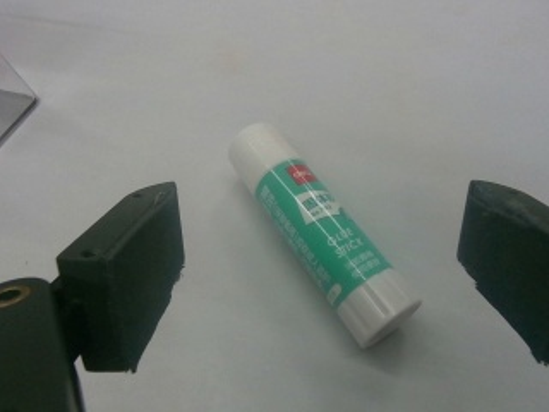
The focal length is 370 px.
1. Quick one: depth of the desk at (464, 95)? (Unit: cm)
18.6 centimeters
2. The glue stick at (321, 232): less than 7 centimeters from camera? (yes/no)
No
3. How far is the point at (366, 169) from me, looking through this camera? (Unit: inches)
6.7 inches
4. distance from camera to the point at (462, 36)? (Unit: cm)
21.0 centimeters
